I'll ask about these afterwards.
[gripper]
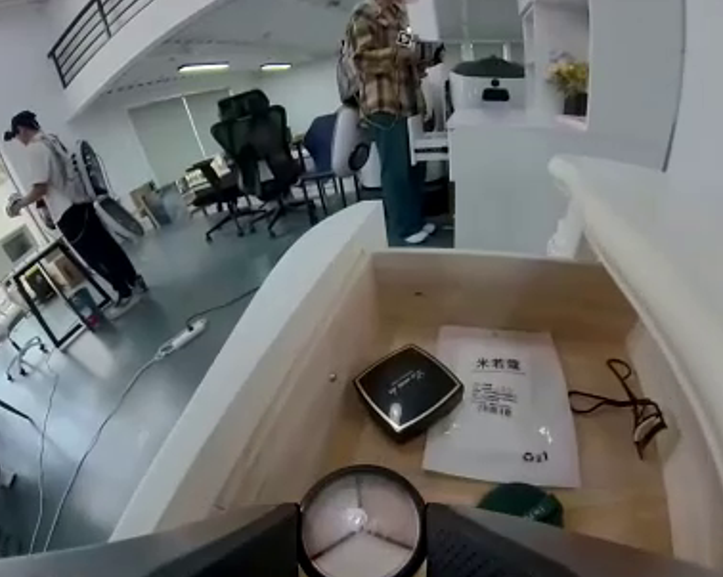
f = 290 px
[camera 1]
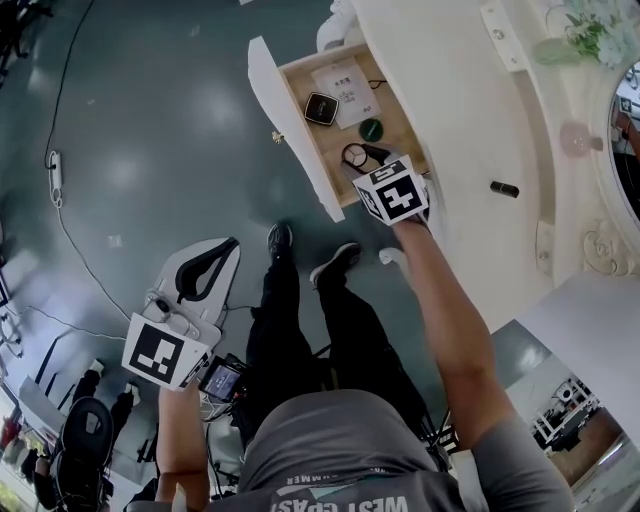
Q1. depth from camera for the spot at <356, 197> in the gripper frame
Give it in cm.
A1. About 253.3 cm

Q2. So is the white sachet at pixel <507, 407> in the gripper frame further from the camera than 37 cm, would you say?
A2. No

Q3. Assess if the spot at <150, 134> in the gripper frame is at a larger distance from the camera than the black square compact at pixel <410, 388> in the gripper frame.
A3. Yes

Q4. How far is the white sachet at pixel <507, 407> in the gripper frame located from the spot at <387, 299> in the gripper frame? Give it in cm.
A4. About 15.1 cm

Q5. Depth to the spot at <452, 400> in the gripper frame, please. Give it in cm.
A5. About 19.6 cm

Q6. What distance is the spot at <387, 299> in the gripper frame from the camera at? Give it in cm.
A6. About 28.8 cm

